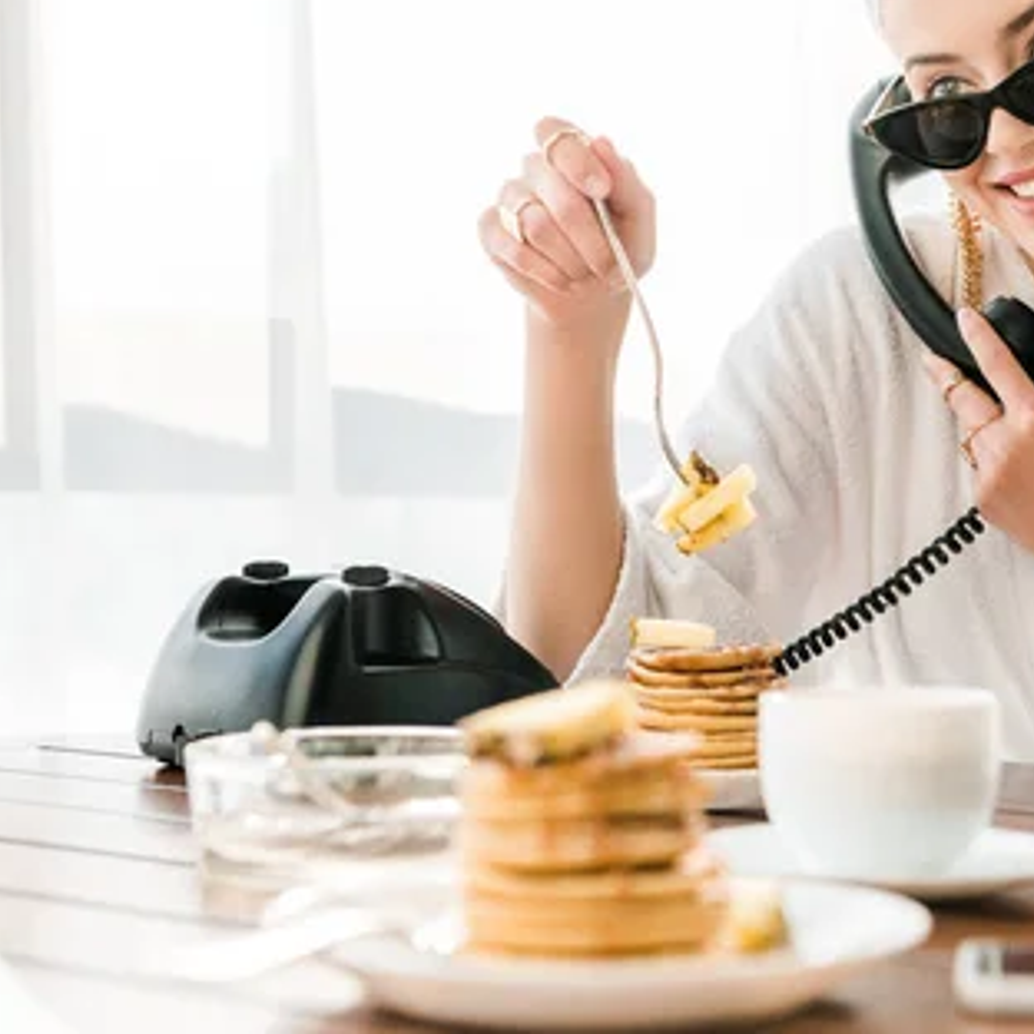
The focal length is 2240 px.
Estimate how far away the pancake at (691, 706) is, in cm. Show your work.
Edges: (638, 708), (757, 708)
Actual span ≈ 6.1 cm
Apparent span = 757 - 638 = 119 px
Distance = focal length · actual span / apparent span = 2240 · 6.1 / 119 = 114.8 cm
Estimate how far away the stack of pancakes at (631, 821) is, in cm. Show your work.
Edges: (460, 910), (767, 910)
Actual span ≈ 8.9 cm
Apparent span = 767 - 460 = 307 px
Distance = focal length · actual span / apparent span = 2240 · 8.9 / 307 = 64.9 cm
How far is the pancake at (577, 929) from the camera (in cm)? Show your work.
Edges: (463, 926), (720, 924)
Actual span ≈ 7.5 cm
Apparent span = √((720 - 463)² + (926 - 924)²) = 257 px
Distance = focal length · actual span / apparent span = 2240 · 7.5 / 257 = 65.4 cm
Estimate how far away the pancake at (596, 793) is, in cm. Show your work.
Edges: (460, 793), (701, 789)
Actual span ≈ 7.1 cm
Apparent span = √((701 - 460)² + (793 - 789)²) = 241 px
Distance = focal length · actual span / apparent span = 2240 · 7.1 / 241 = 66.0 cm
